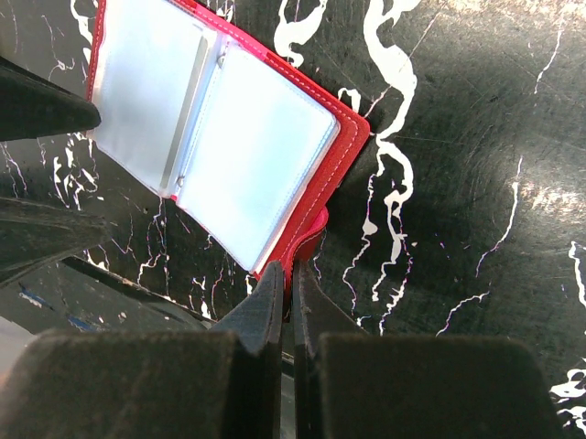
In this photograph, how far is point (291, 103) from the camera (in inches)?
5.96

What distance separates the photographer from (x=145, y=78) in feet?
0.594

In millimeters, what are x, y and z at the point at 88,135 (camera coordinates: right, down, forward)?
(-123, -53, 214)

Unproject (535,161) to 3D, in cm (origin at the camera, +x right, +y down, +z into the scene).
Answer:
(9.0, -2.3, 13.2)

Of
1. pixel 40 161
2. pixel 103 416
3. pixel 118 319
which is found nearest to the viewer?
pixel 103 416

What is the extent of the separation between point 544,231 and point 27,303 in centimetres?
44.3

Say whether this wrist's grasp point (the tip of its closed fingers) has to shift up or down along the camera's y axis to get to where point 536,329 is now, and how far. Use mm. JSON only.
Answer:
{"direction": "down", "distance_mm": 27}

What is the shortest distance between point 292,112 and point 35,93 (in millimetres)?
126

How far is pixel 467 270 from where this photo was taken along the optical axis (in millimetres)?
158

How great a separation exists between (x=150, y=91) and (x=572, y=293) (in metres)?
0.212

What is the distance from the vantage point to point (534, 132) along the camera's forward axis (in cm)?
12.9

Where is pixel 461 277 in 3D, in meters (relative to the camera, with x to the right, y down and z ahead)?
(0.075, 0.024, 0.161)

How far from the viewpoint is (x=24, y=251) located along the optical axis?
0.448 ft

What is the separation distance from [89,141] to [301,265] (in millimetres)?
183

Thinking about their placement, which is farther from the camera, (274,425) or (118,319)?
(118,319)

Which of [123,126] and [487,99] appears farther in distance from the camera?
[123,126]

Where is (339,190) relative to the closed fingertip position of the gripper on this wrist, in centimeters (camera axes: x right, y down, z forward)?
(2.3, -3.5, 2.2)

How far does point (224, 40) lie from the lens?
161mm

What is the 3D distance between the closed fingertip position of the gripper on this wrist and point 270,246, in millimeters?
33

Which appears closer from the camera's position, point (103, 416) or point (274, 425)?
point (103, 416)

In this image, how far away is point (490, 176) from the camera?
0.461 ft

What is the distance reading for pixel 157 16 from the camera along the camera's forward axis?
16.9cm

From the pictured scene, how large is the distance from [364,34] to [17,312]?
443 millimetres

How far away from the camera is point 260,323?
83 millimetres

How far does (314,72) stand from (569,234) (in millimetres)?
121

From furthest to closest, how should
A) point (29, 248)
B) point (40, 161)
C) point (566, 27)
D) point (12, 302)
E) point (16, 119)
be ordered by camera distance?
point (12, 302) > point (40, 161) > point (16, 119) > point (29, 248) > point (566, 27)

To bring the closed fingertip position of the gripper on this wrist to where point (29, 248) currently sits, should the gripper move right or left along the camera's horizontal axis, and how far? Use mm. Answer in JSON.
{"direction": "left", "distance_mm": 100}
